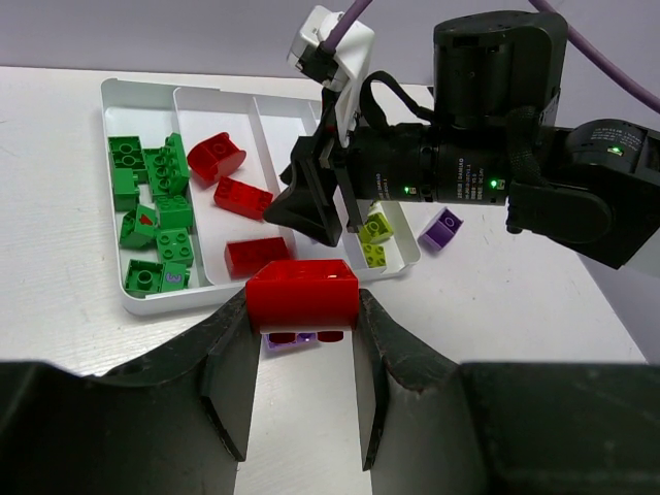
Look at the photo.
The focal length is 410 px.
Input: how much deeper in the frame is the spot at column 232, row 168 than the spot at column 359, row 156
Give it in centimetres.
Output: 18.7 cm
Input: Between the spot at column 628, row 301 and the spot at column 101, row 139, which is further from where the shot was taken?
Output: The spot at column 628, row 301
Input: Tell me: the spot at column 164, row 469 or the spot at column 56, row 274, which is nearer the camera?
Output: The spot at column 164, row 469
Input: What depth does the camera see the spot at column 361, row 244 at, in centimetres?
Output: 49.6 cm
